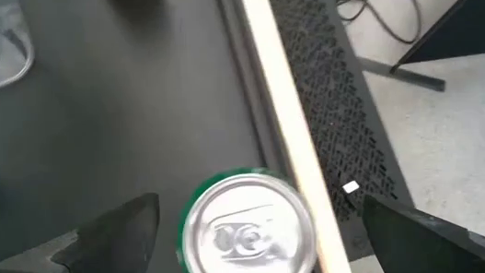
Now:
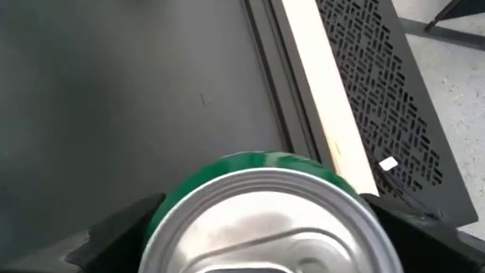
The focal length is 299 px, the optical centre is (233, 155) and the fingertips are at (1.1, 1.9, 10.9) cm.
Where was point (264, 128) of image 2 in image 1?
[245, 156]
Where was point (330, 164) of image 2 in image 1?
[294, 182]
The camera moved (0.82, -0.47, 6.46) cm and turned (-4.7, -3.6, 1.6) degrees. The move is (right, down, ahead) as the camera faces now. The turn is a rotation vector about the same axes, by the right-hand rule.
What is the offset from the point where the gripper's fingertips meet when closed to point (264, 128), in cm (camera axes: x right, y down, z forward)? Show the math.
Match in image 1: (245, 156)
Lens distortion: small
Without the rotation = (245, 156) rotated by (4.7, 3.6, -1.6) degrees = (264, 131)
Parallax in y = 131 - 128 = 3 px, too small to triangulate
Estimated depth ≈ 19.1 cm
Right of the camera = (x - centre x) × depth / focal length = (264 - 233) × 19.1 / 299 = 2.0 cm
Down from the camera = (y - centre y) × depth / focal length = (128 - 155) × 19.1 / 299 = -1.7 cm
Offset = (right, down, depth) - fingertips = (2.0, -1.7, 19.1) - (1.1, 1.9, 10.9) = (0.9, -3.6, 8.2) cm
Is that point where the fingertips would close? no
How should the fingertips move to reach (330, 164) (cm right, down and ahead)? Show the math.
Match in image 1: (294, 182)
Lens distortion: small
Without the rotation = (294, 182) rotated by (4.7, 3.6, -1.6) degrees = (314, 156)
Parallax in x = 314 - 330 = -16 px
Pixels from centre = 314 - 233 = 81 px
Depth = (focal length × move right - pixels from centre × move ahead) / parallax = (299 × 0.82 - 81 × 6.46) / (-16) = (245.18 - 523.26) / (-16) = -278.08 / (-16) = 17.4 cm
Right of the camera = (x - centre x) × depth / focal length = (330 - 233) × 17.4 / 299 = 5.6 cm
Down from the camera = (y - centre y) × depth / focal length = (164 - 155) × 17.4 / 299 = 0.5 cm
Offset = (right, down, depth) - fingertips = (5.6, 0.5, 17.4) - (1.1, 1.9, 10.9) = (4.5, -1.4, 6.5) cm
Is that point where the fingertips would close? no
